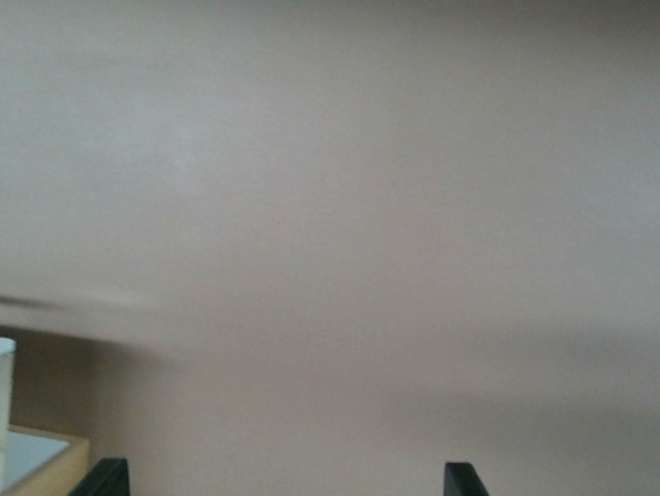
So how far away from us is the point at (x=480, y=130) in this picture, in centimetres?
Roughly 48.8 cm.
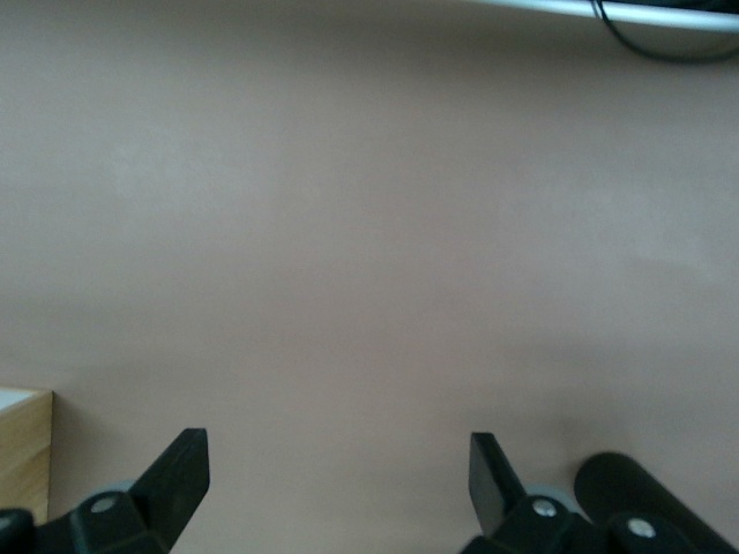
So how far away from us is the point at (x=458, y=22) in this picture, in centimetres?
Roughly 53.3 cm.
